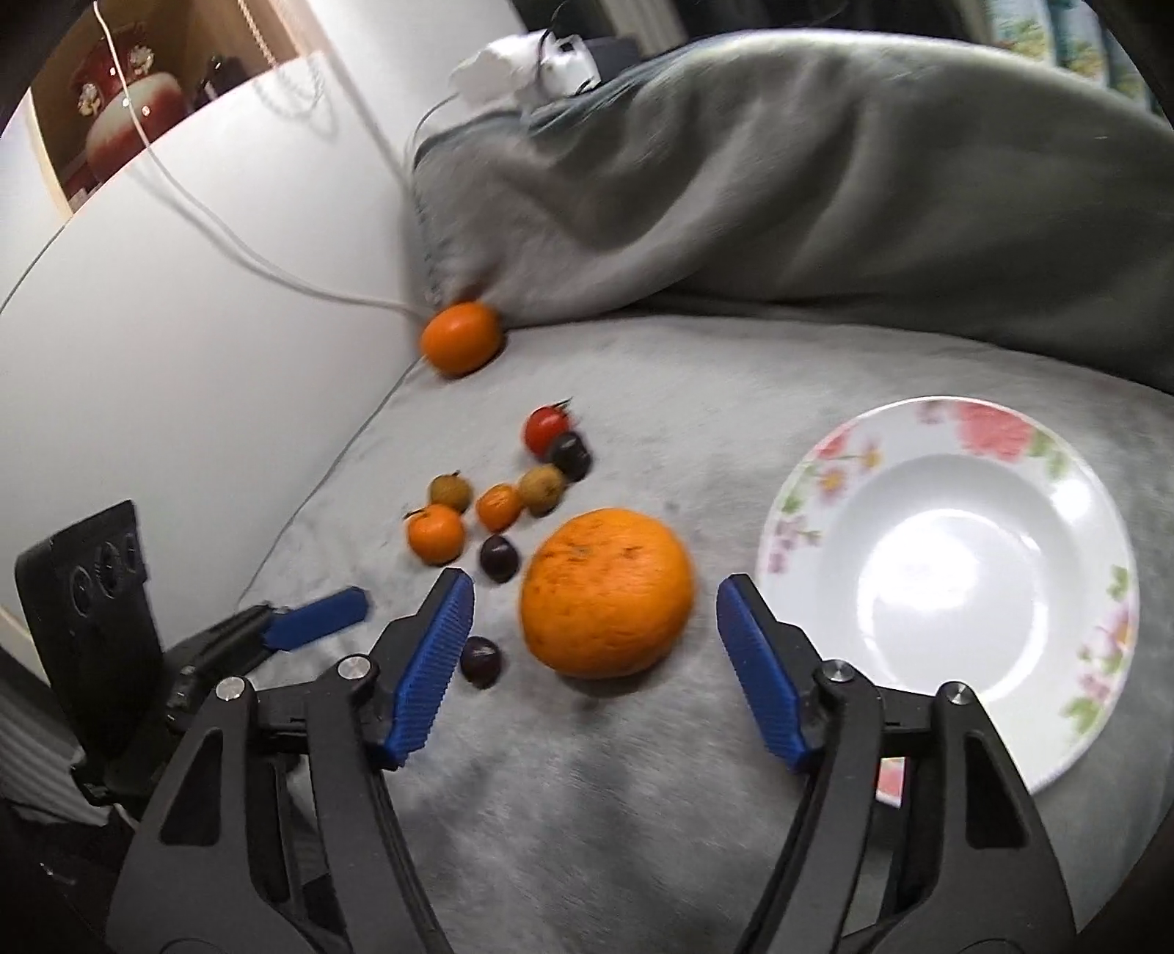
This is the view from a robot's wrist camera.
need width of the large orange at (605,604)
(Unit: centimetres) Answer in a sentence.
The estimated width of the large orange at (605,604) is 6.5 cm.
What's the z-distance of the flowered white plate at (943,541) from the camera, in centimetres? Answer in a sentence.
The camera sees the flowered white plate at (943,541) at a depth of 15.3 cm.
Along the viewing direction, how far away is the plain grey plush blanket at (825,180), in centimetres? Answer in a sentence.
The plain grey plush blanket at (825,180) appears at a camera distance of 20.0 cm.
